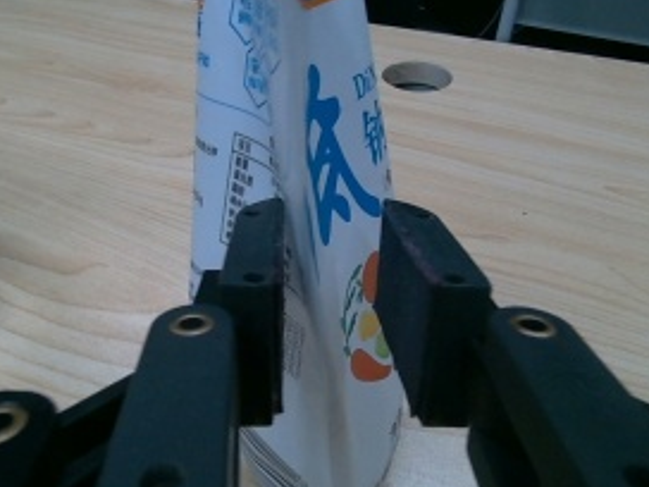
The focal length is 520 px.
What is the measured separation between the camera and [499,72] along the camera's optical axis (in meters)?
0.376

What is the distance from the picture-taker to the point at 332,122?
10.2 centimetres

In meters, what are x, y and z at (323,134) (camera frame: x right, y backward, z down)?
(0.000, -0.102, -0.021)

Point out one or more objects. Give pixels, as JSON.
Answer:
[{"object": "white-and-blue pouch", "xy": [299, 180]}]

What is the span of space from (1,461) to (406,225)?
7.0cm

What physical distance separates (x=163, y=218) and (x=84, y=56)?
0.237 metres

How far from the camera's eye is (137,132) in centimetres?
32.0

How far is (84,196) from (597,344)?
0.825 feet

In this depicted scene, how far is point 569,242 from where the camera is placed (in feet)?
0.812

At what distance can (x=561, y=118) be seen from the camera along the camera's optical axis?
329mm

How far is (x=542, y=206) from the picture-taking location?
0.875ft

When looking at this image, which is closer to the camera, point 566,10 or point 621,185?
point 621,185

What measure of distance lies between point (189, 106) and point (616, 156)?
263 mm

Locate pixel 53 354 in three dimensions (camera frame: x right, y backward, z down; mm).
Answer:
(-107, -199, 44)

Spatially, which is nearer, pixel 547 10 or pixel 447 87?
pixel 447 87

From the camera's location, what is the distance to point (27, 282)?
226 mm

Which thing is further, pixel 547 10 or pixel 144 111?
pixel 547 10

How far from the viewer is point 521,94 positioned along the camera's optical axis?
1.160 ft
